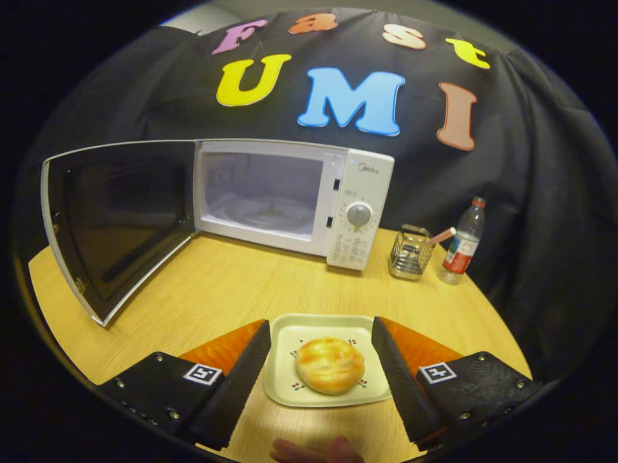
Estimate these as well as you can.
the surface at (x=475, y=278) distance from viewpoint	59.6 cm.
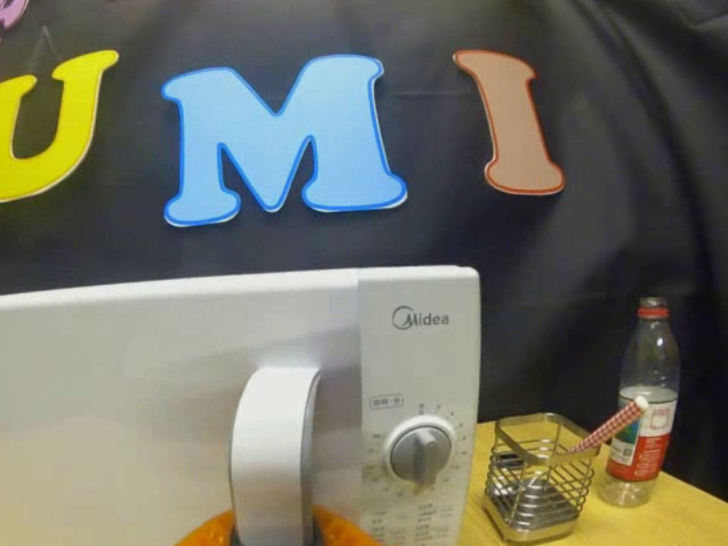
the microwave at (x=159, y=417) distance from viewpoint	12.5 cm.
